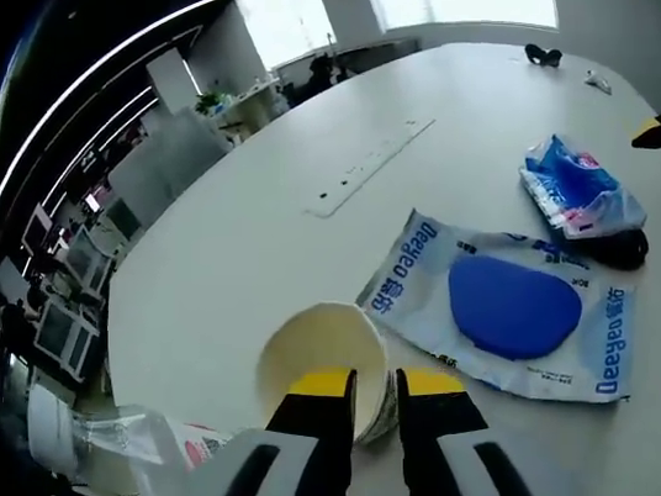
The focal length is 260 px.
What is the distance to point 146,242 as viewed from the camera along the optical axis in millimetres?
581

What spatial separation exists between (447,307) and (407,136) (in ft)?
1.026

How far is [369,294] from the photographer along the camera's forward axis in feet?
0.648

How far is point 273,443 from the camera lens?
0.058m

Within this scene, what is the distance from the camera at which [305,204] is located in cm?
35.1

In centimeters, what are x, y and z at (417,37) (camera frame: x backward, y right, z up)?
(-178.1, 72.2, 202.1)

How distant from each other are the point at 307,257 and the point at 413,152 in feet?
0.706

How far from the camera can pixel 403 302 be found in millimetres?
187

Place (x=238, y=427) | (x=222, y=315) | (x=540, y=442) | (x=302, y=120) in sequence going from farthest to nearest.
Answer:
(x=302, y=120) → (x=222, y=315) → (x=238, y=427) → (x=540, y=442)

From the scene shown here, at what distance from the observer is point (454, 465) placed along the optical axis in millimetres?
41

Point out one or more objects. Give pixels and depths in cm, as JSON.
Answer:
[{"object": "white worktop", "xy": [232, 264], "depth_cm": 32.8}]

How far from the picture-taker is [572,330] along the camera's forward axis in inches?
4.56

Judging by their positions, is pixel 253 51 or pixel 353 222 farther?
pixel 253 51

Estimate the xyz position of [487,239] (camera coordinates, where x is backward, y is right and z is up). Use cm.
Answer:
(-19.2, 13.2, 0.8)

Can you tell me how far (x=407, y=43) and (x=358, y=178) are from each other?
2.337 metres

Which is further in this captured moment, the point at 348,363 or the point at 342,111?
the point at 342,111

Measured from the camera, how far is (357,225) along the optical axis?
0.925 ft

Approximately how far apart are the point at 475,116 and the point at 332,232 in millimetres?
340
